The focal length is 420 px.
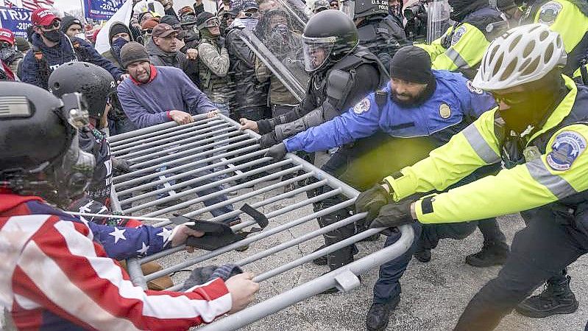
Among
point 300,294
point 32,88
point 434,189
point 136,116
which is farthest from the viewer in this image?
point 136,116

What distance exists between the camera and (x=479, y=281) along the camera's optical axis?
2.98 m

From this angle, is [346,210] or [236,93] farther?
[236,93]

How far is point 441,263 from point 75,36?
5.11 meters

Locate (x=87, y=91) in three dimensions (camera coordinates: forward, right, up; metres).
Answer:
(2.20, -1.08, 0.39)

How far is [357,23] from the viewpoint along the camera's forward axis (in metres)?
4.40

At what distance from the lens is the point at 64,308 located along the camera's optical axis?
3.53ft

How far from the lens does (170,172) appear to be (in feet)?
8.73

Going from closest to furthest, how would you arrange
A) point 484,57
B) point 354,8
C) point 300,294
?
point 300,294 → point 484,57 → point 354,8

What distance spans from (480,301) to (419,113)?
44.0 inches

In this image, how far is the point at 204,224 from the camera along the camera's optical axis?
1.67m

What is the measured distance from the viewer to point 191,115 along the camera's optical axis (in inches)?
151

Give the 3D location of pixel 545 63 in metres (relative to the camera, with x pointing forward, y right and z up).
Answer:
(1.72, 1.03, 0.41)

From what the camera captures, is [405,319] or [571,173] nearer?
[571,173]

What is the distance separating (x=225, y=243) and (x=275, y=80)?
314 cm

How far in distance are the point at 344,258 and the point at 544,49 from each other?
6.14 feet

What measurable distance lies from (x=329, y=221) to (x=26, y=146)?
2.18 meters

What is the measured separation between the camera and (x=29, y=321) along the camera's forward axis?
1.09 meters

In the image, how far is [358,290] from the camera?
9.82ft

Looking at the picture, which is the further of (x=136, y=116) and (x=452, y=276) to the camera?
(x=136, y=116)

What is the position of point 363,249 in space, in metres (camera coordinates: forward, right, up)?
(3.50, 0.58, -0.70)

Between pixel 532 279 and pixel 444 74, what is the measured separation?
4.42 ft

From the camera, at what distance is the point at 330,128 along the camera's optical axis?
9.25 feet
